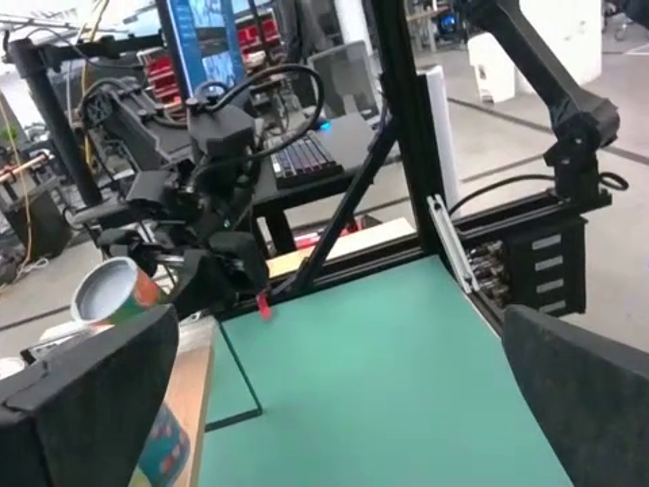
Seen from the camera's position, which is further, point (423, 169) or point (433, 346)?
point (423, 169)

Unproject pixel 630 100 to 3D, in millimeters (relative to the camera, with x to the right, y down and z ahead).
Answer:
(2566, -1197, 3786)

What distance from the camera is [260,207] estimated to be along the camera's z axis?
104.1 centimetres

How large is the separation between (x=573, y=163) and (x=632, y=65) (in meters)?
4.982

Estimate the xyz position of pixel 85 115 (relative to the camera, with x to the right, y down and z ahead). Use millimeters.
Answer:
(-337, -180, 600)

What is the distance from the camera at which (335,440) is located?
1.474 feet

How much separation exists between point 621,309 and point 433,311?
1.602 meters

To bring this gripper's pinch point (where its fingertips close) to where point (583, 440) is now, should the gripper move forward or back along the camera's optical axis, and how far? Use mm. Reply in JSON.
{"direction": "back", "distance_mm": 27}

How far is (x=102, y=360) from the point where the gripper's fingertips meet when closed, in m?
0.057

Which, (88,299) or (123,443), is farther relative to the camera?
(88,299)

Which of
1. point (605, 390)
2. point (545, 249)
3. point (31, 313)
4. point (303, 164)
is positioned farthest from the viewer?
point (31, 313)

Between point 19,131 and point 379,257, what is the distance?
536.3 centimetres

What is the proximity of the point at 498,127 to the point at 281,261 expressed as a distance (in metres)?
3.697

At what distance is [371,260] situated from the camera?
0.739m

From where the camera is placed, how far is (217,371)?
23.39 inches

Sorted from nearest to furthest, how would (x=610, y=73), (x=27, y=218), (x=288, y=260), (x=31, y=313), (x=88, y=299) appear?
(x=88, y=299) < (x=288, y=260) < (x=31, y=313) < (x=27, y=218) < (x=610, y=73)

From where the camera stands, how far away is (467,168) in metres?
3.377

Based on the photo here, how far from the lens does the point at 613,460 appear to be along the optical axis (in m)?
0.077

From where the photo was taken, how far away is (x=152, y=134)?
1.757ft

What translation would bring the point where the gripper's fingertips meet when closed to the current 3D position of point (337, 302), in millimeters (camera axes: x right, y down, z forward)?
(14, 69, 554)

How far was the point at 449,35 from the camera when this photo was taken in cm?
575.5

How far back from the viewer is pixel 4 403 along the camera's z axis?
0.189 ft

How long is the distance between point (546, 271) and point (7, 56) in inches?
46.41

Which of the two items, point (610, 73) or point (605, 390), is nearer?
point (605, 390)

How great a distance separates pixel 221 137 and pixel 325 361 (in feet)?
1.007

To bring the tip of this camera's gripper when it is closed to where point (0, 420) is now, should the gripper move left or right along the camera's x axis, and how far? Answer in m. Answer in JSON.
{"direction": "left", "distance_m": 0.046}

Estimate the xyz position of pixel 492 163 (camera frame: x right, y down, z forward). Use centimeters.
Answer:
(124.8, -59.8, 332.3)
